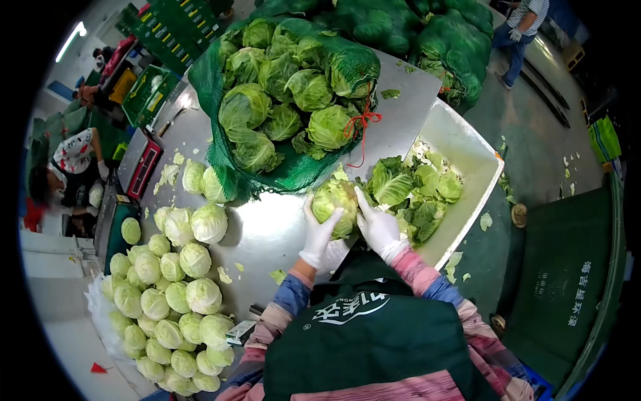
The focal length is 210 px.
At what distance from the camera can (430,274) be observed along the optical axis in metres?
0.335

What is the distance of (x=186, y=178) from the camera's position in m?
0.570

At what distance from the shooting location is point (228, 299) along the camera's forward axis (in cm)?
60.0

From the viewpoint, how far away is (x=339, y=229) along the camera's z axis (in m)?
0.469

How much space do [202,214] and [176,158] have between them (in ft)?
1.406

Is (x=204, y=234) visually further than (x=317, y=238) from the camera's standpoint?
Yes

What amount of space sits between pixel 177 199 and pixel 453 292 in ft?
3.227

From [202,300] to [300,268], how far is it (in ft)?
1.249

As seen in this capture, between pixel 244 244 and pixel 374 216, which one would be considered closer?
pixel 374 216

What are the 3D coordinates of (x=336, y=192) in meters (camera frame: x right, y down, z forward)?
(0.015, -0.023, 0.421)

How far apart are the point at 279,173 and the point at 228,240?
287 mm

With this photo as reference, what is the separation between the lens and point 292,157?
2.092 ft

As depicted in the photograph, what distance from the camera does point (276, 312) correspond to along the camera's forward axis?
1.114 ft

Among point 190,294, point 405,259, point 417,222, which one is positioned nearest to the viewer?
point 405,259

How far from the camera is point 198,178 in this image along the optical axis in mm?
586

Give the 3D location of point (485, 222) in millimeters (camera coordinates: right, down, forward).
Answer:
(1211, 139, 1244)

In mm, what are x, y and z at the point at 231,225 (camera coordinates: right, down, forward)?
(-329, 71, 635)

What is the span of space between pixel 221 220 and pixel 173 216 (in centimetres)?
19.6

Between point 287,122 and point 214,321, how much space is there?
66.4cm

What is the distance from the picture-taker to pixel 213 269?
0.619 metres

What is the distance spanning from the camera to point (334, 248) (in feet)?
1.933

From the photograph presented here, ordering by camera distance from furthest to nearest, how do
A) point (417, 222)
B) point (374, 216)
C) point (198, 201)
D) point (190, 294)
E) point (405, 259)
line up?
point (417, 222) > point (198, 201) > point (190, 294) > point (374, 216) > point (405, 259)
